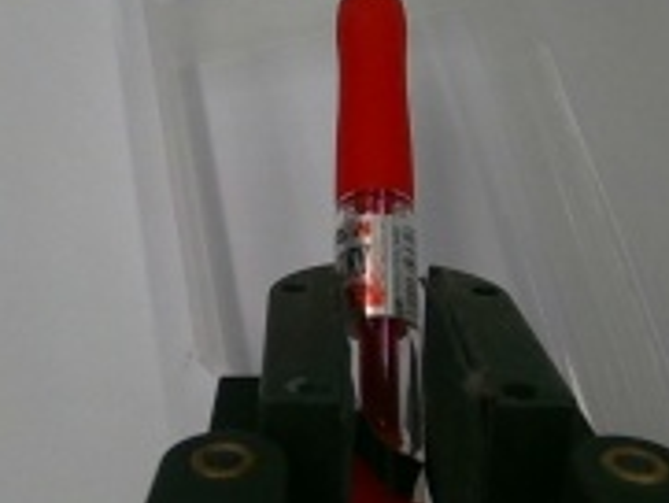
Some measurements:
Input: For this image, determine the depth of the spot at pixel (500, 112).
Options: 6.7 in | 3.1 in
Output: 6.7 in
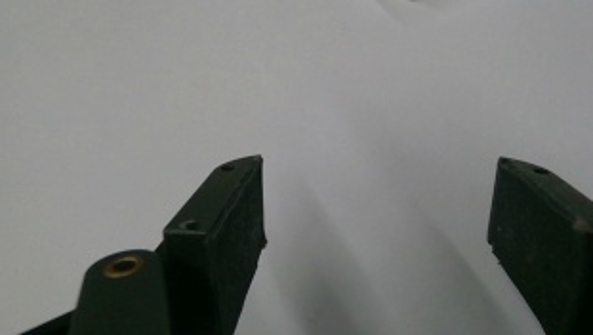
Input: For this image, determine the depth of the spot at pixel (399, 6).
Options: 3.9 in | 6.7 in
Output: 6.7 in
